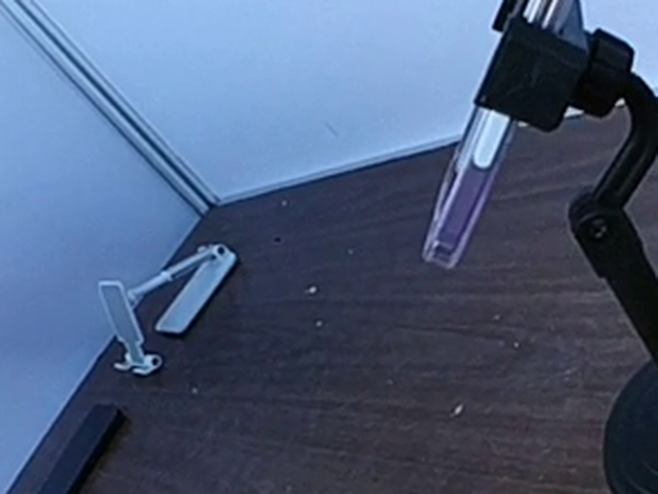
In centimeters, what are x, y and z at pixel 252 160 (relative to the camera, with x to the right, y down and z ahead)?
(-9.6, -10.8, 95.3)

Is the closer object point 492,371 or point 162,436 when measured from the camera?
point 492,371

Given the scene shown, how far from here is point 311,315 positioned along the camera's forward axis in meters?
0.641

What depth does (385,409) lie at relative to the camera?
0.490m

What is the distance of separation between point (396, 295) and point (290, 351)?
10.3cm

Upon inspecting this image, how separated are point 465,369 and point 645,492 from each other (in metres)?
0.176

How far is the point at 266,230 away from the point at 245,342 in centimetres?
19.3

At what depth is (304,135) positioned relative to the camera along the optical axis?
864 millimetres

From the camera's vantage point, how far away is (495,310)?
49.1 cm

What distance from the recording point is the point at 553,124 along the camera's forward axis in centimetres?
20.2

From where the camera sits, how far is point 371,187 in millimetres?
746

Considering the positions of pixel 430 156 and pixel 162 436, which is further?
pixel 430 156

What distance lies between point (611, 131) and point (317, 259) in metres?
0.295

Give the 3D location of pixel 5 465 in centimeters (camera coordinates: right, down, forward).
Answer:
(-40.0, 26.4, 85.5)

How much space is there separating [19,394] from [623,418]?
0.761m

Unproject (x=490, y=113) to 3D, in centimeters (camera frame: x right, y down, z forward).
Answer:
(4.6, -3.8, 21.2)

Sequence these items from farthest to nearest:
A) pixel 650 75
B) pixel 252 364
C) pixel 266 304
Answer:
pixel 266 304 > pixel 252 364 > pixel 650 75

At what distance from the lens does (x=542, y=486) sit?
36.4 cm

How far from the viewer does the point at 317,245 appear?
2.402 ft

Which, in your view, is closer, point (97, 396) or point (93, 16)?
point (97, 396)

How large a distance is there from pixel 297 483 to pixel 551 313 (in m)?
0.201

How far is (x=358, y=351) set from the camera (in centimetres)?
55.9

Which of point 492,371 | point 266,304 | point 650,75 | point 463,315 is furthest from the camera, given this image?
point 266,304
